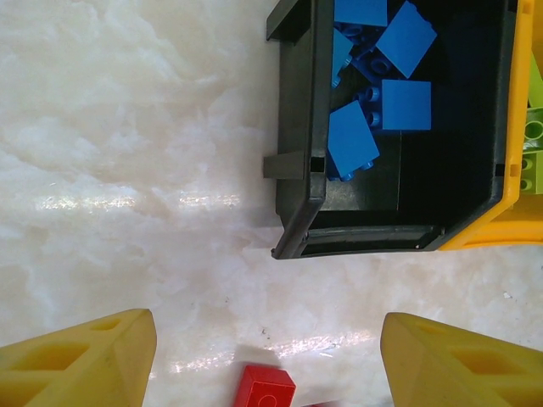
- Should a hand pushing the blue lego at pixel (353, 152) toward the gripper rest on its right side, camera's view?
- Yes.
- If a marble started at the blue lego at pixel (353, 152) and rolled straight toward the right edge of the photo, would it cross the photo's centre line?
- No.
